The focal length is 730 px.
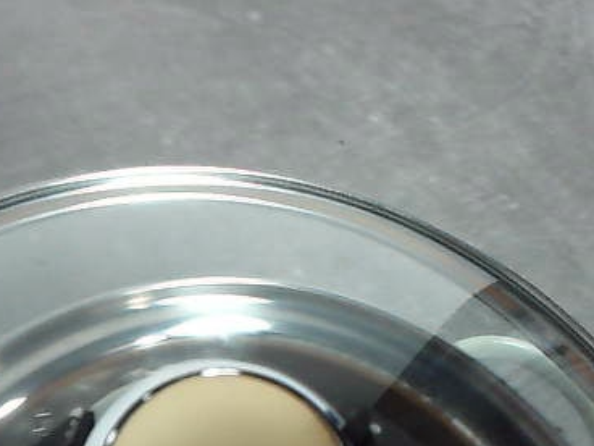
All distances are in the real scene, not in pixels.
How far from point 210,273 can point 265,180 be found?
3.1 centimetres

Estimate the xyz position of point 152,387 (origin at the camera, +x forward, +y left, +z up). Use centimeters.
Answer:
(10.9, 2.2, -2.5)

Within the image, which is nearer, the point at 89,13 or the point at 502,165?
the point at 502,165

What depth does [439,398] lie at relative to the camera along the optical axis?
17.0 cm

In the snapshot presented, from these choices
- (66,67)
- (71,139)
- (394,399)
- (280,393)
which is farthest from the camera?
(66,67)

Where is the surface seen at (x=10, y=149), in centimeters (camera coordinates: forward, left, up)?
(48.1, 19.1, 5.0)

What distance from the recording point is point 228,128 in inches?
20.45

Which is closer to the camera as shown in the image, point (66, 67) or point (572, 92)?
point (66, 67)

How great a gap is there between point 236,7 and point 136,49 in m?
0.099

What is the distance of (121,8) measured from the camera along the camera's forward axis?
1.968ft

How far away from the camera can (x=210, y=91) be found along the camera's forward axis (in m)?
0.544

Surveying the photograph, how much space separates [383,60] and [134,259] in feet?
1.466

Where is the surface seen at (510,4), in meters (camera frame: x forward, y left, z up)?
(0.665, -0.179, 0.184)

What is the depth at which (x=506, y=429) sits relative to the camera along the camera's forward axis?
16.7 cm

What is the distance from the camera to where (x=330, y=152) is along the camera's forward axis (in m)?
0.516

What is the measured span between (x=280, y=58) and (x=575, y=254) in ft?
0.841

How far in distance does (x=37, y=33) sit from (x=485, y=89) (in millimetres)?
345

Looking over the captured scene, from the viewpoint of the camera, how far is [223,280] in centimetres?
18.0

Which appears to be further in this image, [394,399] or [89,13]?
[89,13]

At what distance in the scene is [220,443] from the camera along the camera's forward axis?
103 mm

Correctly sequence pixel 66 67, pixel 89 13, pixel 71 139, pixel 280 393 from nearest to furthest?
pixel 280 393
pixel 71 139
pixel 66 67
pixel 89 13

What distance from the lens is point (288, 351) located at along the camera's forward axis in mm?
173

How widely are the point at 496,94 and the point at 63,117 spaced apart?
1.048 ft
